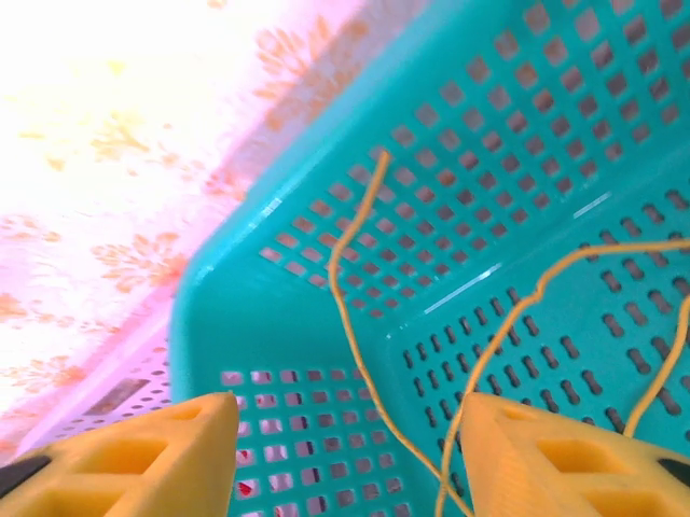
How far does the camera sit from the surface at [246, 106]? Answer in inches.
I'd say 7.1 inches.
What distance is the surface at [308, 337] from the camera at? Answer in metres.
0.209 metres from the camera.
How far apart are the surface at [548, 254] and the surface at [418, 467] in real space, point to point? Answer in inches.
4.5 inches or so.
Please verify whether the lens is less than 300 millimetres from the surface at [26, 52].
Yes.
